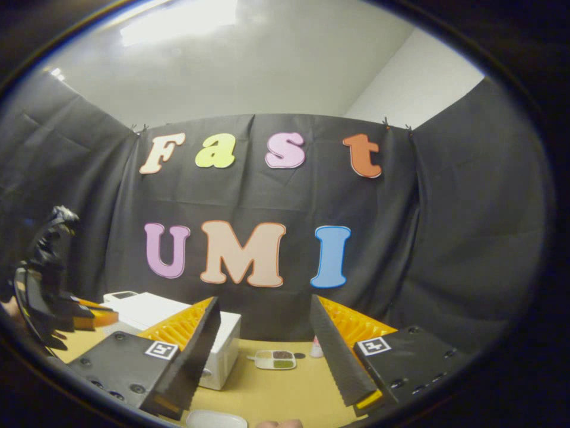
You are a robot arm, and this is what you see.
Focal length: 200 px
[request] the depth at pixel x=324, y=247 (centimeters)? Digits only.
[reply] 77.5
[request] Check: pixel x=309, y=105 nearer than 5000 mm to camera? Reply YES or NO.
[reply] YES.
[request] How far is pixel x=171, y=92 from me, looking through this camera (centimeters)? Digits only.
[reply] 163.2
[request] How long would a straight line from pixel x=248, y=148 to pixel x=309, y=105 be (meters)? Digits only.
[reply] 1.937
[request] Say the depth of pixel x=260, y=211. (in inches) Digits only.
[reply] 32.2
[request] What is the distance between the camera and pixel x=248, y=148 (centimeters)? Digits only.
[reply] 90.8
